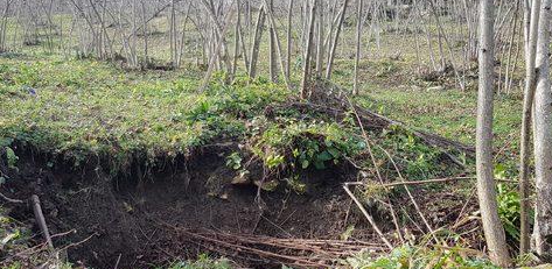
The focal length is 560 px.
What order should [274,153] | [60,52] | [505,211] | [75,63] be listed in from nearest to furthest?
[505,211] → [274,153] → [75,63] → [60,52]

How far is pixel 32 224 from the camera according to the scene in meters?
4.06

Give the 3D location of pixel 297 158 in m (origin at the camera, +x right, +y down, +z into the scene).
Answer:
(0.18, 0.21, 4.85)

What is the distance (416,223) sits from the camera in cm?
425

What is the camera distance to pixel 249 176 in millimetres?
4853

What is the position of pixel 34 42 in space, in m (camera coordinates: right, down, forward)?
(-8.66, -3.30, 19.92)

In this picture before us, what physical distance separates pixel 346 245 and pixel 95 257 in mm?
1913

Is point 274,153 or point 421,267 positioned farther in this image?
point 274,153

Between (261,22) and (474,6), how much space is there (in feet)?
20.1

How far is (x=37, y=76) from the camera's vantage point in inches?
349

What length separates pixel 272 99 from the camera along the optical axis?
6093mm

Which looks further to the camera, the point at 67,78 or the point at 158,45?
the point at 158,45

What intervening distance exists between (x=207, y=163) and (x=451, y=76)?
8096 mm

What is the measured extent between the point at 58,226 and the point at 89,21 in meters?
7.79

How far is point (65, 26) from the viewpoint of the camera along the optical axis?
25.4 meters

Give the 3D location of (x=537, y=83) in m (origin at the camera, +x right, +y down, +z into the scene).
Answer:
(1.36, -0.27, 2.97)

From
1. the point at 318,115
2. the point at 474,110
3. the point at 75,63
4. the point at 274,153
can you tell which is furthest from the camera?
the point at 75,63

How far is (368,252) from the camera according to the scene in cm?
352

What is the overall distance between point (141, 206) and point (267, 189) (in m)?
1.12

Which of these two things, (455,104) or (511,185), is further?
(455,104)

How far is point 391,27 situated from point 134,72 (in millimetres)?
12856

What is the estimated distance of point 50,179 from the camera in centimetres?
466

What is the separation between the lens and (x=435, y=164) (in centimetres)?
510
